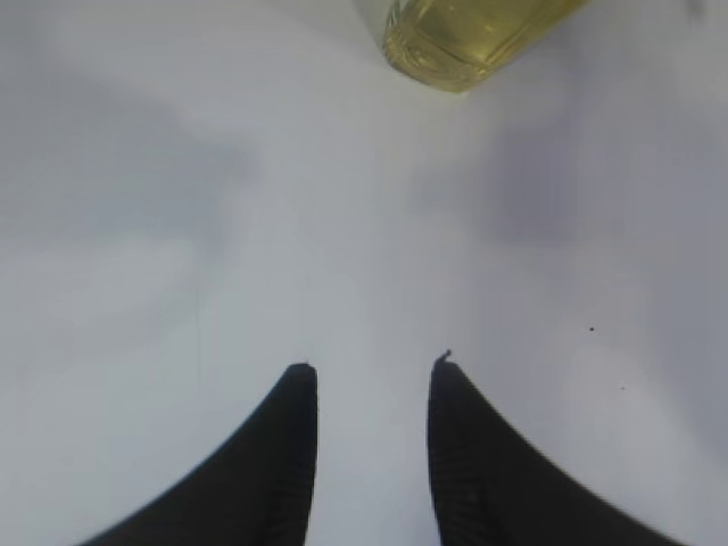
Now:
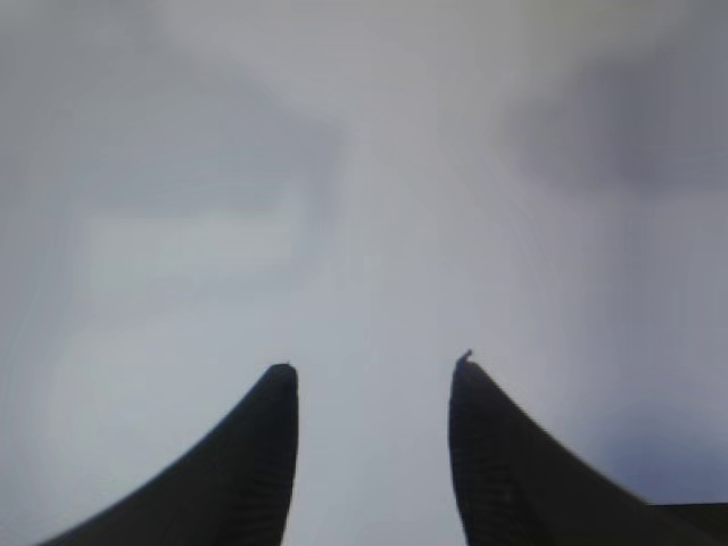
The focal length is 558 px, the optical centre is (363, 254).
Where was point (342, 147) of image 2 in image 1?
[217, 222]
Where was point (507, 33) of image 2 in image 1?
[377, 128]
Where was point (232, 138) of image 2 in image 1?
[100, 207]
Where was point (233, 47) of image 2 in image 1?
[107, 118]
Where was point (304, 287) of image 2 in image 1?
[169, 361]
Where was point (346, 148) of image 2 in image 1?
[220, 223]
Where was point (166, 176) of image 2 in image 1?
[23, 243]
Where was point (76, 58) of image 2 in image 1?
out of view
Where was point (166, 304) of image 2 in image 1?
[11, 379]
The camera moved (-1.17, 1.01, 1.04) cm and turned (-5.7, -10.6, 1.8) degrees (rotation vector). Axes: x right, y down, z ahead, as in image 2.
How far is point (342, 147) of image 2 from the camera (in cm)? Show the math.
In image 1: (217, 222)
Lens distortion: small
With the camera's turn undone = (217, 222) rotated by (5.7, 10.6, -1.8) degrees = (321, 170)
Disparity in y = 170 - 147 = 23 px
Pixels from centre = 170 - 254 = -84 px
Depth = (focal length * move down - pixels from centre * move ahead) / disparity = (558 * 1.01 - (-84) * 1.04) / 23 = (563.58 - (-87.36)) / 23 = 650.94 / 23 = 28.3 cm
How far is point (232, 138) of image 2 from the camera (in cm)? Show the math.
In image 1: (100, 207)
Lens distortion: small
With the camera's turn undone = (100, 207) rotated by (5.7, 10.6, -1.8) degrees = (213, 162)
Disparity in y = 162 - 138 = 24 px
Pixels from centre = 162 - 254 = -92 px
Depth = (focal length * move down - pixels from centre * move ahead) / disparity = (558 * 1.01 - (-92) * 1.04) / 24 = (563.58 - (-95.68)) / 24 = 659.26 / 24 = 27.5 cm
